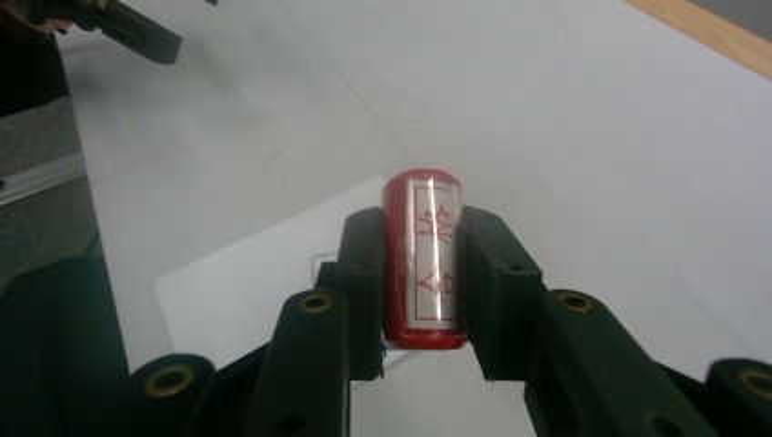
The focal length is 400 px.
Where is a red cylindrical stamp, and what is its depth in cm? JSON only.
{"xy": [425, 321], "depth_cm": 8.9}
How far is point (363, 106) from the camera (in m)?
0.31
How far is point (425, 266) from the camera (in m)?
0.09
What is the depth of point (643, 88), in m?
0.32
